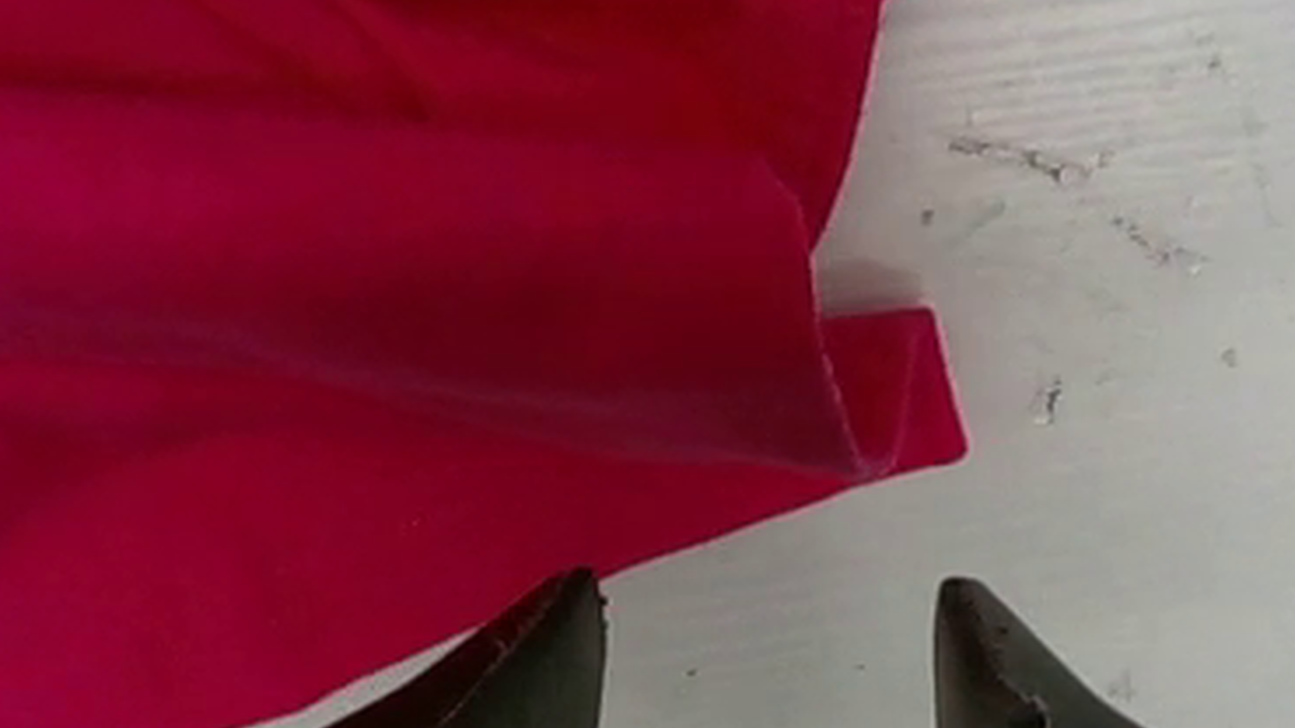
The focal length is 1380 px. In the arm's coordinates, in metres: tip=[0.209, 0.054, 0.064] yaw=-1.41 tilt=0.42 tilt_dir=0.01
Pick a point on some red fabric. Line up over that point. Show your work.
Red fabric: at (281, 85)
Spot straight below the gripper: (756, 412)
Offset right in the picture: about -0.044 m
Offset up in the picture: about 0.056 m
Picture right, in the arm's axes = (cos(yaw), sin(yaw)) = (cos(-1.41), sin(-1.41)) = (0.160, -0.987)
Picture up, in the arm's axes = (-sin(yaw), cos(yaw)) = (0.987, 0.160)
Move = offset right * picture right + offset up * picture up = -0.044 * (0.160, -0.987) + 0.056 * (0.987, 0.160) = (0.048, 0.052) m
New position = tip + move = (0.209, 0.054) + (0.048, 0.052) = (0.257, 0.106) m
Length of the move = sqrt(0.048^2 + 0.052^2) = 0.071 m
Lined up before the move (within 0.02 m)? 0.071 >= 0.02, so no
